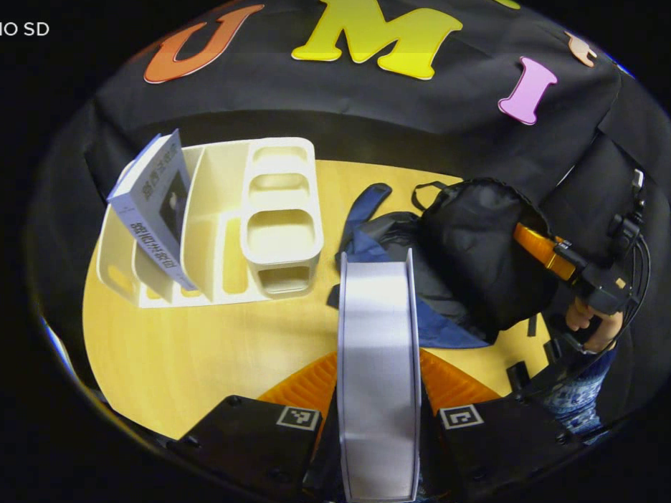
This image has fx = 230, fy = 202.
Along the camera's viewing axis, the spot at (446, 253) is 0.375m out.
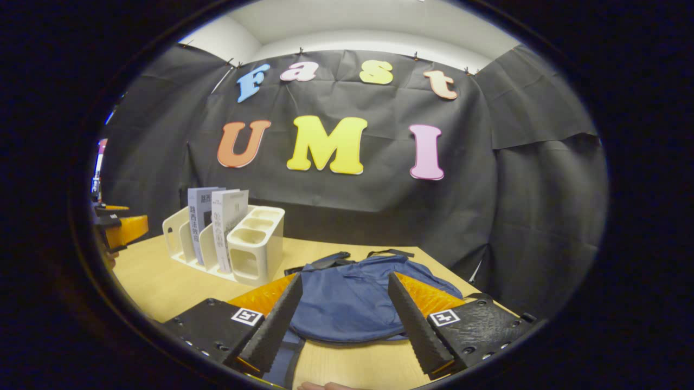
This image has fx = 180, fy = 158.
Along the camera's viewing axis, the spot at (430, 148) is 0.711m out.
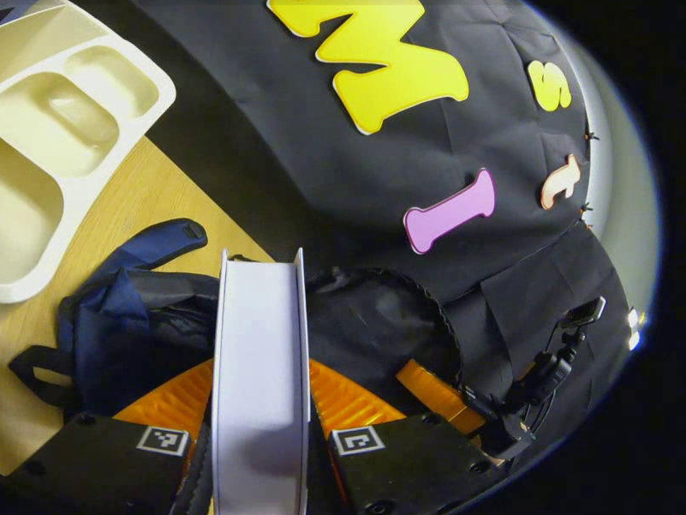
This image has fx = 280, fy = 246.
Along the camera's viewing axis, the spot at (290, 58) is 0.339m out.
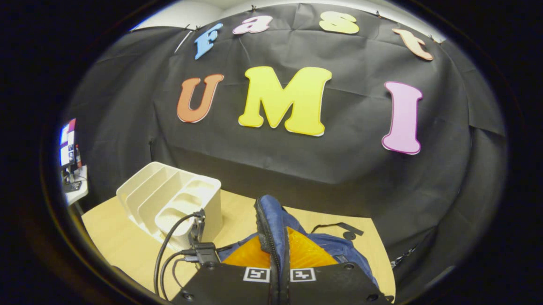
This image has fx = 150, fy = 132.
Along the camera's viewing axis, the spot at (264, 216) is 0.119m out.
